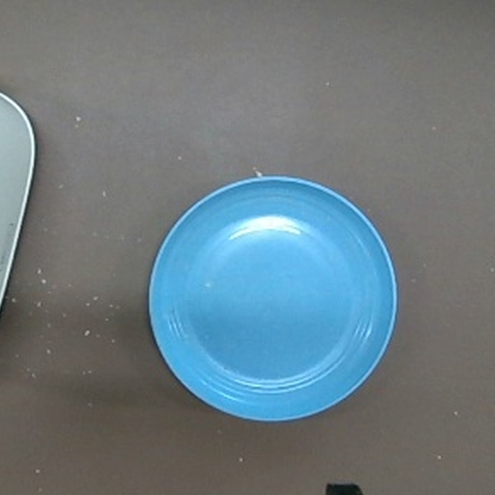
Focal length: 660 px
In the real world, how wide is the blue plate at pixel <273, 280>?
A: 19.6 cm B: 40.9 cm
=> A: 19.6 cm
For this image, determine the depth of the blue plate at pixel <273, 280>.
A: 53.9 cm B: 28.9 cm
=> A: 53.9 cm
